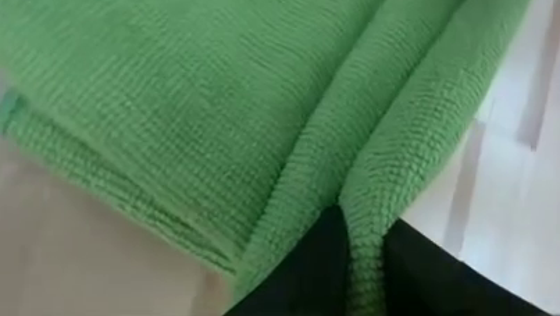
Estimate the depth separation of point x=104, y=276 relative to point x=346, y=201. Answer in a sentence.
Seen from the camera, point x=104, y=276 lies further off than point x=346, y=201 by about 2.3 centimetres.

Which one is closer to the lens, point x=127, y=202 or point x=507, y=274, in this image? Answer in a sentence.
Between point x=127, y=202 and point x=507, y=274, the one more in the foreground is point x=127, y=202.

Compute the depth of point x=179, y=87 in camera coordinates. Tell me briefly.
Measured from the camera, point x=179, y=87 is 11.1 centimetres away.

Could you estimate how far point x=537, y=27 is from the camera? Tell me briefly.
The depth at point x=537, y=27 is 18.4 centimetres.

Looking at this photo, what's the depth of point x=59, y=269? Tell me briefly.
Point x=59, y=269 sits 11.7 centimetres from the camera.

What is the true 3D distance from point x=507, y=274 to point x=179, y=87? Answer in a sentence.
Taking depth into account, point x=507, y=274 and point x=179, y=87 are 14.8 centimetres apart.

